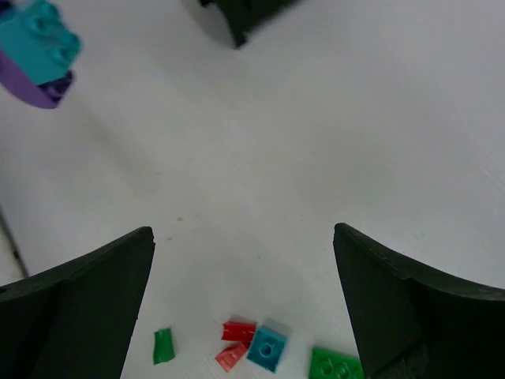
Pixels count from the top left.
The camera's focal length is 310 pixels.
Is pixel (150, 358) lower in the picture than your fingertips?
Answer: Yes.
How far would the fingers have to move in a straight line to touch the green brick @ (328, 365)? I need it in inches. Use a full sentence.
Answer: Right now, the green brick @ (328, 365) is 8.8 in from the gripper tips.
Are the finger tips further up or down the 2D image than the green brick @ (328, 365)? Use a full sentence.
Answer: The finger tips are further up in the 2D image.
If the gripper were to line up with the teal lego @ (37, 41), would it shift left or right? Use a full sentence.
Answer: To grasp the teal lego @ (37, 41), the jaws have to slide left.
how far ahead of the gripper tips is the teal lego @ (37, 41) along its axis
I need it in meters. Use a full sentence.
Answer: Ignoring sideways offset, the teal lego @ (37, 41) is ahead of the fingertips along the gripper's axis by 0.079 m.
